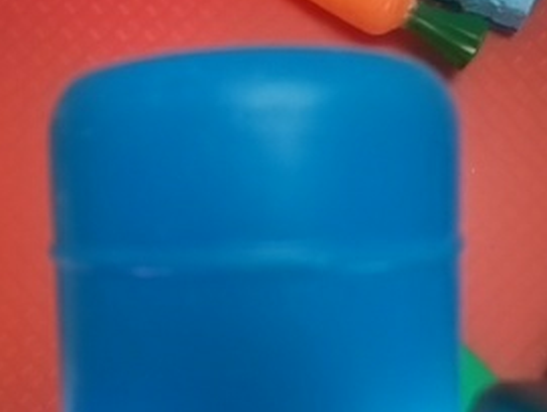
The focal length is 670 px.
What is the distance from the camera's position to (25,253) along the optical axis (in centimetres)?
25.5

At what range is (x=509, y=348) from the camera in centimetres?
26.0

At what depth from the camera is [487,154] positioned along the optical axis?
0.27 meters

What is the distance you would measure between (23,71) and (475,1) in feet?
0.59

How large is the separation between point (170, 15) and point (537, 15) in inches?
5.92

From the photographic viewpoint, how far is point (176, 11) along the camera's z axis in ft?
0.89

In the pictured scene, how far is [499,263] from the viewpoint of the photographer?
26.4cm

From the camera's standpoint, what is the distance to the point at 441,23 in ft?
0.86

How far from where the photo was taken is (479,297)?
0.26 m

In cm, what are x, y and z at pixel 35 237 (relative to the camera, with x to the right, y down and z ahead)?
(-9.2, 1.2, 25.6)

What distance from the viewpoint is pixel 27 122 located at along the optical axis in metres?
0.26

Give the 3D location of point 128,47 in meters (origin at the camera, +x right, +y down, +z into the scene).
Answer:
(-0.058, -0.063, 0.267)

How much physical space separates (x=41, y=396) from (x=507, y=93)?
0.22m

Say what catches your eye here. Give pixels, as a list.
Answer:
- blue bottle (249, 360)
